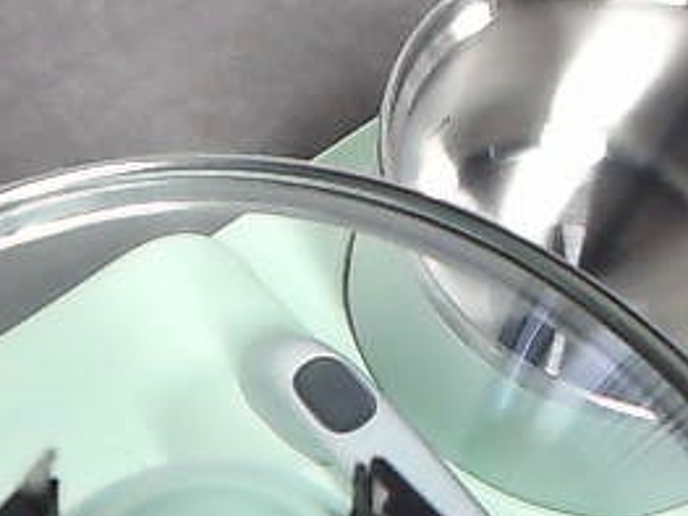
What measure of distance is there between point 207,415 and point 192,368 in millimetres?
16

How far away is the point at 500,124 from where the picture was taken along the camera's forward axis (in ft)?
1.323

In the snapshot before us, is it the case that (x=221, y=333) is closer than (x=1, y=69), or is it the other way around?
(x=221, y=333)

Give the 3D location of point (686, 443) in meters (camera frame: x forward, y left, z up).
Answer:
(0.163, -0.044, -0.024)

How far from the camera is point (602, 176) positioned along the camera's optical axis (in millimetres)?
420

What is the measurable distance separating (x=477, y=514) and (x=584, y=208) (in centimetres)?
14.8

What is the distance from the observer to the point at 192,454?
1.125 feet

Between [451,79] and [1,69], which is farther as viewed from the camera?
[1,69]

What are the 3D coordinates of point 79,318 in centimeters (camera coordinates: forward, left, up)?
(35.9, 8.1, -1.9)

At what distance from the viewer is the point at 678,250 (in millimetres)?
416

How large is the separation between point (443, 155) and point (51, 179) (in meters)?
0.236

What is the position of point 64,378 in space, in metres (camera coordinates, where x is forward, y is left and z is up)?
(0.350, 0.084, -0.036)

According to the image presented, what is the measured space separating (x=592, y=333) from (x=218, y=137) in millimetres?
344

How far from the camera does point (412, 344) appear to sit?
36.3cm

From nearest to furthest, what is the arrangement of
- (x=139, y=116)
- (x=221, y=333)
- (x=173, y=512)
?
(x=173, y=512) < (x=221, y=333) < (x=139, y=116)

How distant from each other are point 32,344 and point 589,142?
199 mm

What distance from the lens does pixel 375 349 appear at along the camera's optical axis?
394mm

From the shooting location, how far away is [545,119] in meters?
0.409

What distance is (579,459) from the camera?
34.7cm

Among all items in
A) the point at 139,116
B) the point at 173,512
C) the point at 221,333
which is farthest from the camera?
the point at 139,116

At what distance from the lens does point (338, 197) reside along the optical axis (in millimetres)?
170

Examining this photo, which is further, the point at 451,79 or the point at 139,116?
the point at 139,116

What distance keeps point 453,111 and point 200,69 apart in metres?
0.169
